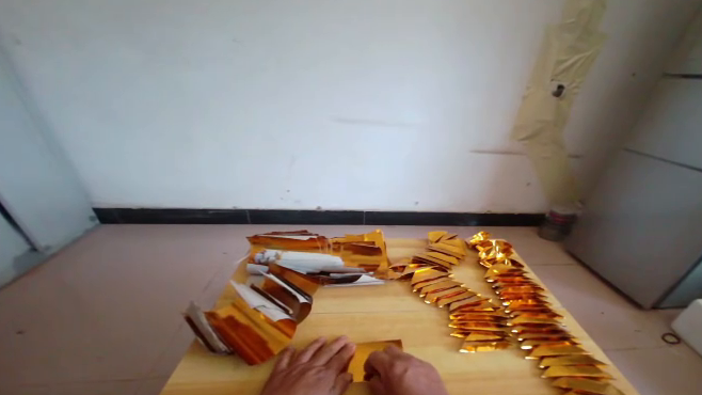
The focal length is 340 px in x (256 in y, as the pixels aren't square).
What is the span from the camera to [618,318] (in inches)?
44.04

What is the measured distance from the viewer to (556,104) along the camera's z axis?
1511 mm

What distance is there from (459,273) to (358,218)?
128.2 cm

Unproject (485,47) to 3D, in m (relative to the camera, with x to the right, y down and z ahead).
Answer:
(0.578, -0.839, 1.474)

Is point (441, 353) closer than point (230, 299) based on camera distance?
Yes

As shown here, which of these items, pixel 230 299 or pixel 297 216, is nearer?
pixel 230 299

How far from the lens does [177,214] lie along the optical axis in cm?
189.3

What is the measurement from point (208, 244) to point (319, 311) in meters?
1.396

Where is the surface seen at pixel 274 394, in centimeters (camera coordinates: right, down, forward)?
(-8.4, 28.9, 35.3)

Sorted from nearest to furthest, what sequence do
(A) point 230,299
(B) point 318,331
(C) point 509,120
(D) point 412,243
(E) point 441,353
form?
(E) point 441,353 < (B) point 318,331 < (A) point 230,299 < (D) point 412,243 < (C) point 509,120

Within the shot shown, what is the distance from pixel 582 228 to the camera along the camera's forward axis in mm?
1540

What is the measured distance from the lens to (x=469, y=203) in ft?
6.004

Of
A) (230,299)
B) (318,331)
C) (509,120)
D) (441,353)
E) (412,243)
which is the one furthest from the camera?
(509,120)

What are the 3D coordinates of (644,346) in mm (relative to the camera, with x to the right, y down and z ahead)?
(1047, 702, 968)

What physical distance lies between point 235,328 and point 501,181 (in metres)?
1.659

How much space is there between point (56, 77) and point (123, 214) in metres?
0.786

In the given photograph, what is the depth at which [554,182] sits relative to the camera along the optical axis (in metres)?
1.684

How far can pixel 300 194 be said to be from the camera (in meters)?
1.822

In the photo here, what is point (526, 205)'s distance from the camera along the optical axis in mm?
1830

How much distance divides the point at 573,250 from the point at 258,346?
1.729 meters

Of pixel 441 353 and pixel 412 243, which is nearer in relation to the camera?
pixel 441 353

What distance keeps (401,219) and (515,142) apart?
0.805 m

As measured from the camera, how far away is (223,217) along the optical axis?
189.0 centimetres
